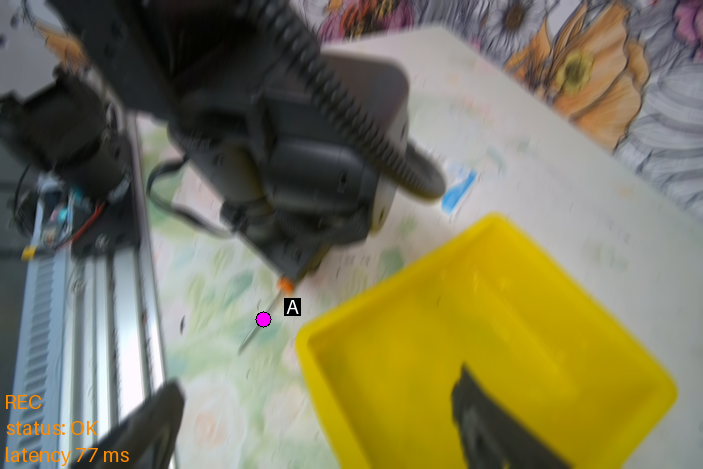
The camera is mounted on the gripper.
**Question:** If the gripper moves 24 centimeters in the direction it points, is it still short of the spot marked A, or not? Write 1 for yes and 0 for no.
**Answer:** 0

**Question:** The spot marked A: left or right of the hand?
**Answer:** The spot marked A lies to the gripper's left.

